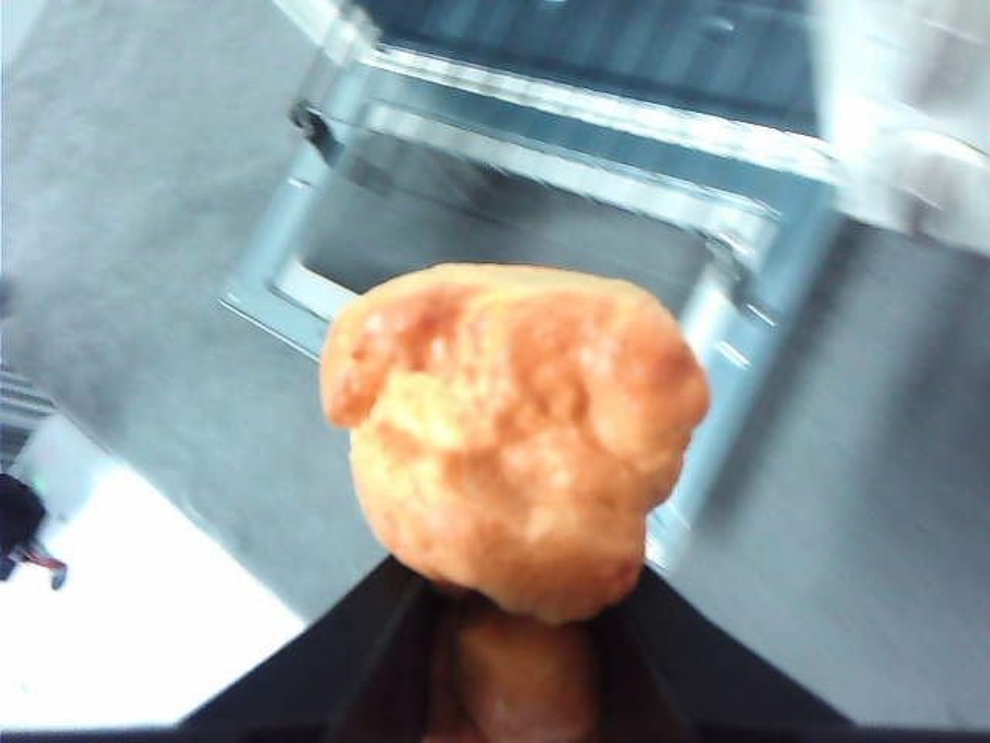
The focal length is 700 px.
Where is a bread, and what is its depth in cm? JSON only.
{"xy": [523, 403], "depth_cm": 8.2}
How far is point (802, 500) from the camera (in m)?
0.290
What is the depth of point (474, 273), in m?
0.098
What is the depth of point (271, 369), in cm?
43.5
